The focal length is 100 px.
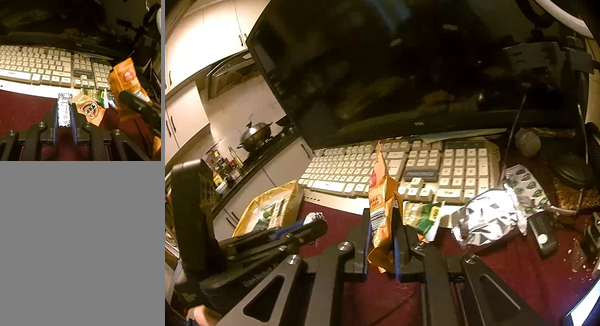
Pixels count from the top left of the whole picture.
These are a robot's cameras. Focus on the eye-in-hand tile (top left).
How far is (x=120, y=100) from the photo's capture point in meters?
0.126

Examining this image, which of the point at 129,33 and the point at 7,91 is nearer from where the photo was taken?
the point at 7,91

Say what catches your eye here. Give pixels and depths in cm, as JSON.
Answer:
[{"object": "green packet", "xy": [94, 96], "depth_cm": 22.0}, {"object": "switched-off monitor", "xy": [48, 10], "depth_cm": 20.7}, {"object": "pale keyboard", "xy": [36, 67], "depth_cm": 23.1}, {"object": "orange pouch", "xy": [88, 110], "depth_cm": 19.1}, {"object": "white black-speckled snack stick", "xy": [64, 113], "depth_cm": 10.4}, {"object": "dark red cloth", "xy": [14, 107], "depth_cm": 16.4}]

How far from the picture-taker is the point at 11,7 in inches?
6.47

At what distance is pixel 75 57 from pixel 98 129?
25.1 cm

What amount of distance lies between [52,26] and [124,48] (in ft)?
0.897

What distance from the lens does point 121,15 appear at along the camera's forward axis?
0.239 metres

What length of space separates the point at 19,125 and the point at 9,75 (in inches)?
4.88

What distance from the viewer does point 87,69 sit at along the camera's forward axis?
28.3 cm

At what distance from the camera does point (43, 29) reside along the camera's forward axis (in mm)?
246

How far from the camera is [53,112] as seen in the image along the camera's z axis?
0.096 m

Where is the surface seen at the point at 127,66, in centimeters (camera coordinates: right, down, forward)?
(7.2, -2.1, 13.5)

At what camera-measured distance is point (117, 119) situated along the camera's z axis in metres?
0.221

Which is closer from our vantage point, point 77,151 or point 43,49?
point 77,151

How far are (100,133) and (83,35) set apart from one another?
0.929ft

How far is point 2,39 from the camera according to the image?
0.229m

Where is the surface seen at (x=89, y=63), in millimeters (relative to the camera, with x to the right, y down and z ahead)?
(29, -51, 297)

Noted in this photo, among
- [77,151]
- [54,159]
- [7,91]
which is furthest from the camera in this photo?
[7,91]
